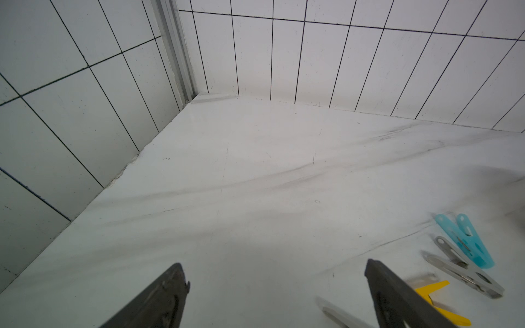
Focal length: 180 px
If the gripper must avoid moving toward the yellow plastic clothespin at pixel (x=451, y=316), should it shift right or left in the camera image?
left
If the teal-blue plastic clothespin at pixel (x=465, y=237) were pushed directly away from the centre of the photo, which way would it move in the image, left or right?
right
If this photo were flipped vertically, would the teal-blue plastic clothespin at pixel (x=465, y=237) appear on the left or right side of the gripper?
right
